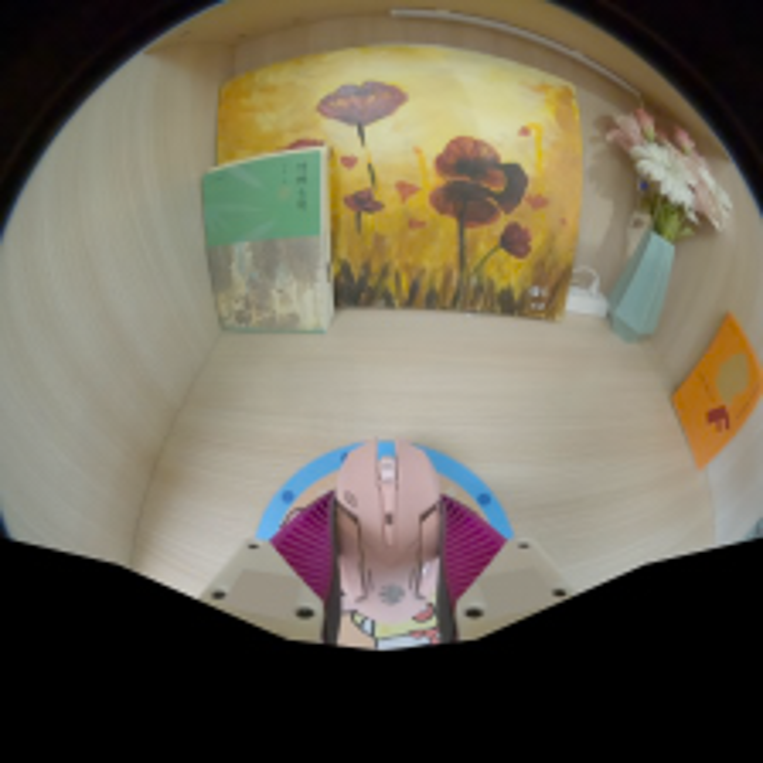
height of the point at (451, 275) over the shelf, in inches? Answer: 2.3 inches.
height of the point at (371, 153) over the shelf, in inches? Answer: 8.5 inches.
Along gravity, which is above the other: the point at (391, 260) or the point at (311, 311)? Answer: The point at (391, 260).
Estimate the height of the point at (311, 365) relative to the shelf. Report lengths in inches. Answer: 0.0 inches.
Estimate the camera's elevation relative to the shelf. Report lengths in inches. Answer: 9.7 inches.
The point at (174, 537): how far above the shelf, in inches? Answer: 0.0 inches.
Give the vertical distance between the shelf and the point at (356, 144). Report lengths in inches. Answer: 9.1 inches.
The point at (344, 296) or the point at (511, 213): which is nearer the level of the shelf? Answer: The point at (344, 296).
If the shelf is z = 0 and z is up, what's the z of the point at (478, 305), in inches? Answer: 0.8 inches.
